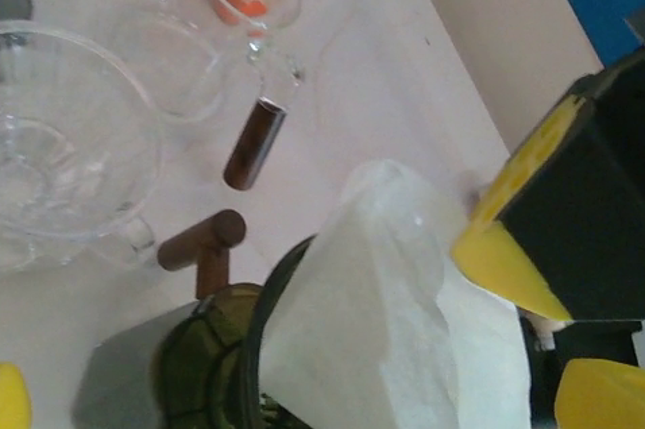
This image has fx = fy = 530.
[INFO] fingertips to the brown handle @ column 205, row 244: 17.2 cm
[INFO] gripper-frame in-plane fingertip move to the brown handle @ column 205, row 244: 4.0 cm to the left and 6.5 cm down
